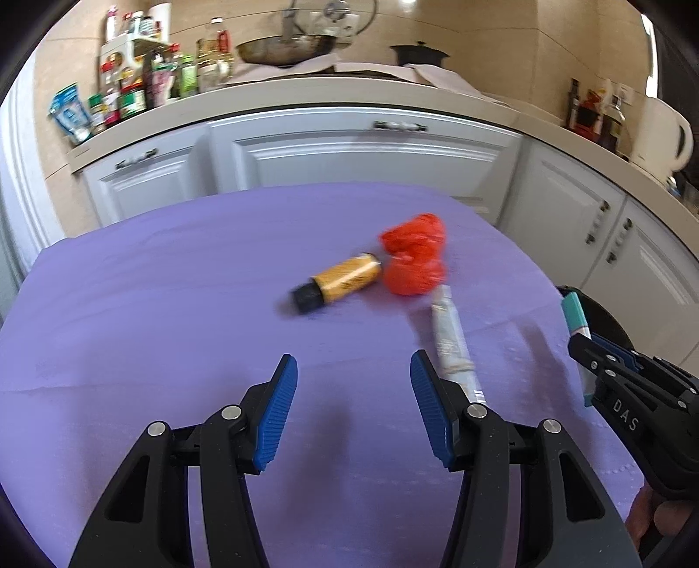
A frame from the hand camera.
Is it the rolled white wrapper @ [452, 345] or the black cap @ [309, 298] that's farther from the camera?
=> Given the rolled white wrapper @ [452, 345] and the black cap @ [309, 298], the farther one from the lens is the black cap.
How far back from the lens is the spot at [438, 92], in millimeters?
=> The spot at [438, 92] has a depth from the camera of 464 millimeters.
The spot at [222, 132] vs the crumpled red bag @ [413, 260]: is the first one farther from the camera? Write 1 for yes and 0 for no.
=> 1
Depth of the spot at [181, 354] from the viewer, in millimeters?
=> From where the picture was taken, the spot at [181, 354] is about 159 millimeters away.
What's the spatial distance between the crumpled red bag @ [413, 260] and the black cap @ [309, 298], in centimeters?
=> A string stretched from the crumpled red bag @ [413, 260] to the black cap @ [309, 298] would measure 8.0 centimeters.
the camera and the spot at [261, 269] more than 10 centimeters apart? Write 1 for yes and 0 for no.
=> 1
